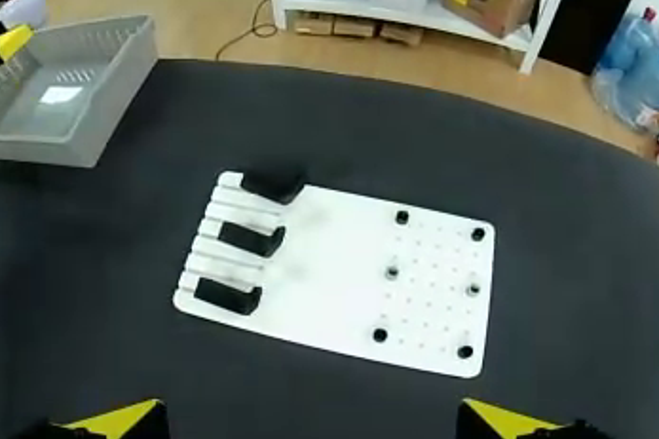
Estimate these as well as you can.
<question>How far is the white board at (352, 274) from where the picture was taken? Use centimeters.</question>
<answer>37.6 centimeters.</answer>
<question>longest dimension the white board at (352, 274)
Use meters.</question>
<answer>0.294 meters.</answer>
